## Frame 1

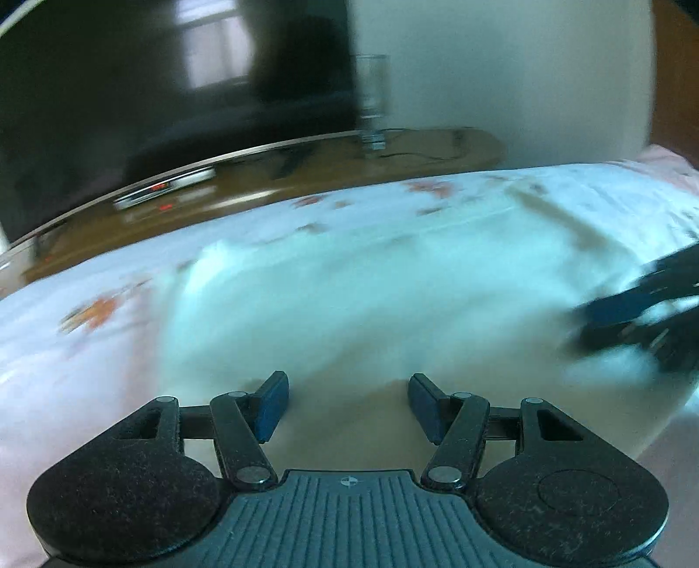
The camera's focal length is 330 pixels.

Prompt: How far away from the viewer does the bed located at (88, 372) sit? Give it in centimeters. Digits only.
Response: 19.1

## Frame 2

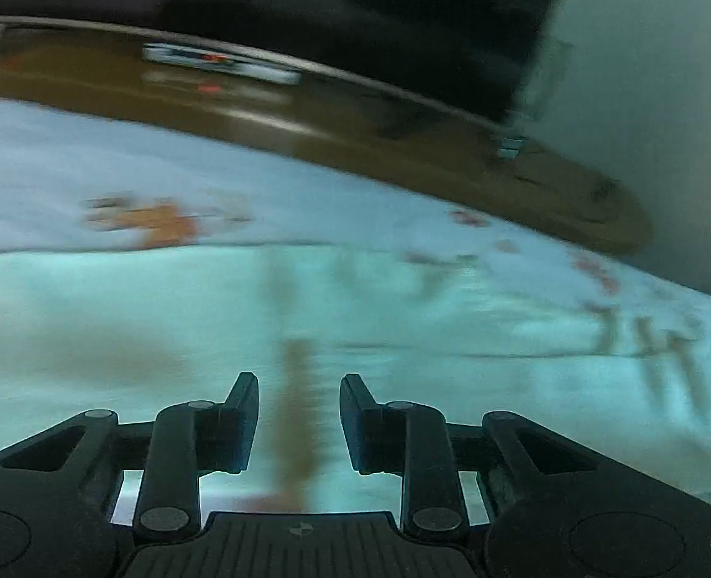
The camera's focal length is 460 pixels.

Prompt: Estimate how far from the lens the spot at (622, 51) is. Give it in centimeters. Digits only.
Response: 90.4

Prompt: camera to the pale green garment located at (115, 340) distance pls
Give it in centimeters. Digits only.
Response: 17.4

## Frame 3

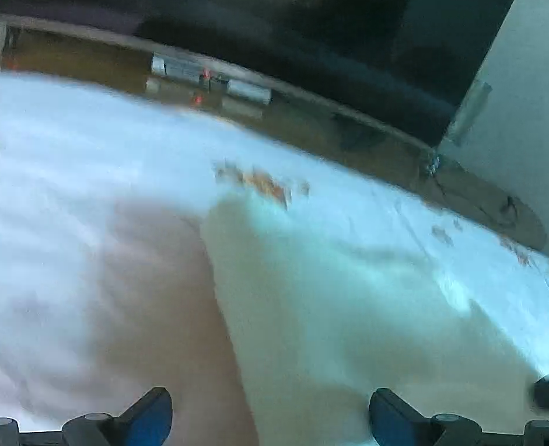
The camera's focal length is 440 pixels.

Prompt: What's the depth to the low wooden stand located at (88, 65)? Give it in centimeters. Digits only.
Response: 88.2

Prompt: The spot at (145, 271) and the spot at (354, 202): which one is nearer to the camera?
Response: spot at (145, 271)

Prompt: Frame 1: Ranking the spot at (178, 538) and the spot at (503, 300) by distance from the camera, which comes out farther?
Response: spot at (503, 300)

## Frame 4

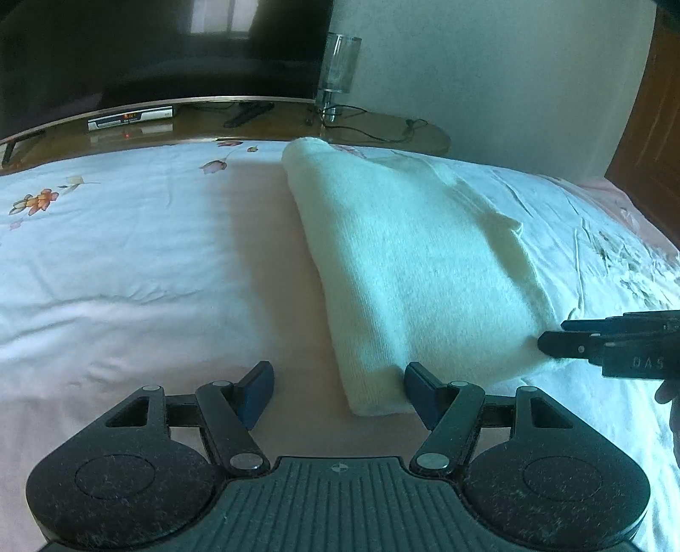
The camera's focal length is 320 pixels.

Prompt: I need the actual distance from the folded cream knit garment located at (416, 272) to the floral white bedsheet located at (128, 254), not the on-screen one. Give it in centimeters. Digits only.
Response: 20.4

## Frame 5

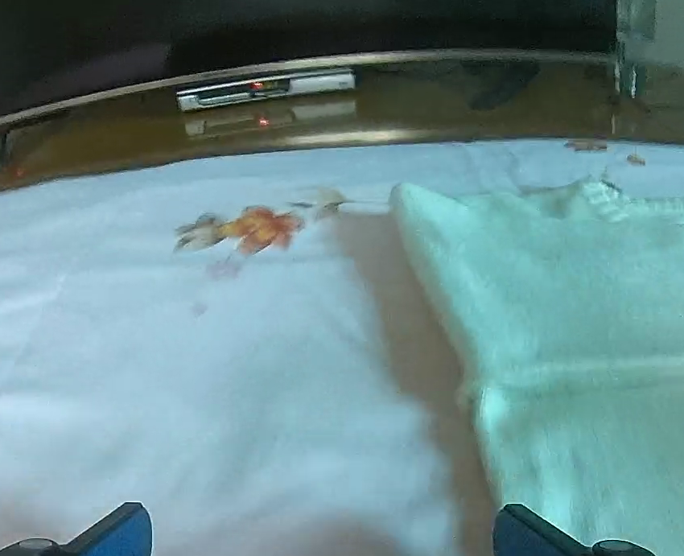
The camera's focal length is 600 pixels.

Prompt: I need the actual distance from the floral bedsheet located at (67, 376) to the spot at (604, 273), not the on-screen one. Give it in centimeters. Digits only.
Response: 25.6

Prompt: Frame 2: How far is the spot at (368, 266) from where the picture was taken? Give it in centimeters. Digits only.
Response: 27.9

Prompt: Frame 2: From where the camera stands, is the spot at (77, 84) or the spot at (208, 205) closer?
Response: spot at (208, 205)

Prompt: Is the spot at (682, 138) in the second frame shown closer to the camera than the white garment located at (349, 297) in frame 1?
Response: no

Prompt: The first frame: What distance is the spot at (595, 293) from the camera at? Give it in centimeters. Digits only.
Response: 21.6

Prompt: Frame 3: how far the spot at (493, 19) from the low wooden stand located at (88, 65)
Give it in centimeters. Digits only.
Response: 89.8

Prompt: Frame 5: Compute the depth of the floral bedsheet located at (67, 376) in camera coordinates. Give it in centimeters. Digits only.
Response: 24.2

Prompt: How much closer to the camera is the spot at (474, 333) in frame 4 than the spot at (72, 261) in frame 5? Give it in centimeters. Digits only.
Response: 16.0

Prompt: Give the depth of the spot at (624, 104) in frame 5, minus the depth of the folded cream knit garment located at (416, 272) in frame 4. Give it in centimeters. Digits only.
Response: 63.2

